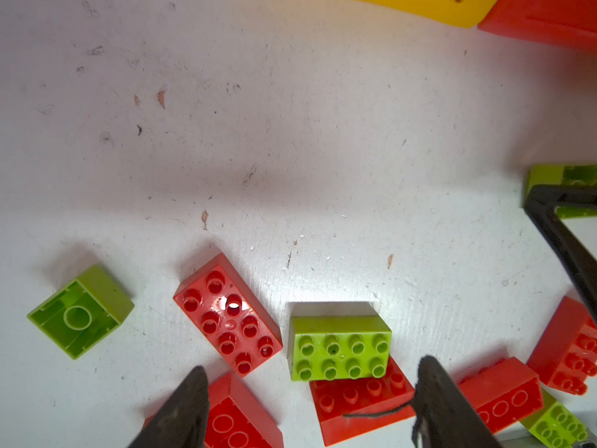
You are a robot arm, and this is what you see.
Two claims: the studs-up red brick at x=214, y=298 is to the left of the green brick at x=85, y=311, or the studs-up red brick at x=214, y=298 is to the right of the green brick at x=85, y=311, from the camera's view. Which direction appears in the true claim: right or left? -> Right
If the studs-up red brick at x=214, y=298 were knocked directly away from the green brick at x=85, y=311, would it slide toward the left or right edge of the picture? -> Right
